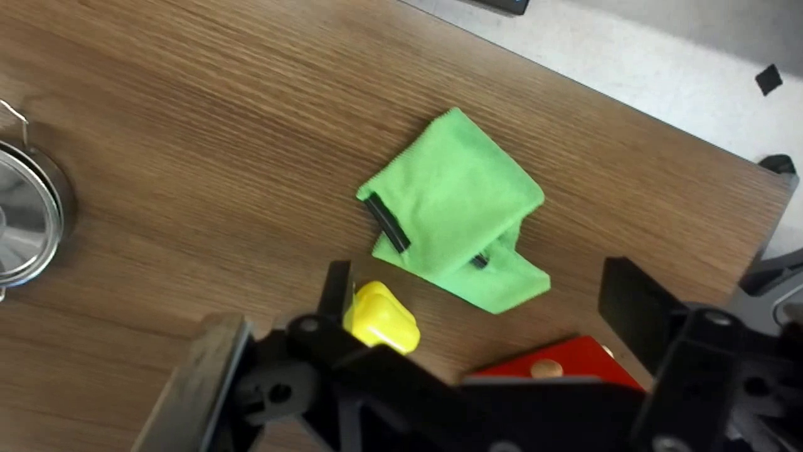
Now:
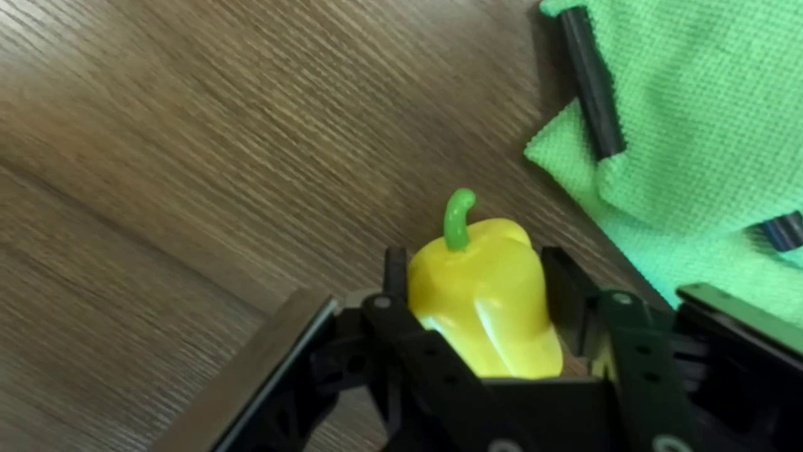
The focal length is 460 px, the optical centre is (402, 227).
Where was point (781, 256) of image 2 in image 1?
[484, 270]
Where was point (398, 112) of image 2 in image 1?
[311, 251]
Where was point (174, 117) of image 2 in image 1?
[208, 285]
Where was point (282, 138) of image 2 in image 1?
[262, 278]
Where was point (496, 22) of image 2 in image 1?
[341, 203]
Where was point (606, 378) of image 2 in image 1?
on the gripper
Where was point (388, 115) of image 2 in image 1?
[307, 254]
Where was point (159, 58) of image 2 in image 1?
[193, 262]
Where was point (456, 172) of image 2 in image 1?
hidden
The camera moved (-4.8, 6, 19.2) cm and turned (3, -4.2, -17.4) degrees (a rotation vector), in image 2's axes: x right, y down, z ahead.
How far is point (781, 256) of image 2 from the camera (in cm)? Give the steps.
Match in image 1: (484, 270)
Lens distortion: small
Without the rotation = (484, 270) rotated by (-3, 4.2, 17.4) degrees = (499, 323)
Shift in x = 499 − 781 = -282 px
Pixels from centre = 499 − 402 = 97 px
Depth = (focal length × move right − pixels from centre × move ahead) / shift = (460 × (-4.8) − 97 × 19.2) / (-282) = (-2208 − 1862.4) / (-282) = -4070.4 / (-282) = 14.4 cm
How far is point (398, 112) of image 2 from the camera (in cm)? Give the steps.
Match in image 1: (311, 251)
Lens distortion: small
Without the rotation = (311, 251) rotated by (-3, 4.2, 17.4) degrees = (338, 251)
Shift in y = 251 − 112 = 139 px
Pixels from centre = 251 − 227 = 24 px
Depth = (focal length × move down − pixels from centre × move ahead) / shift = (460 × 6 − 24 × 19.2) / 139 = (2760 − 460.8) / 139 = 2299.2 / 139 = 16.5 cm
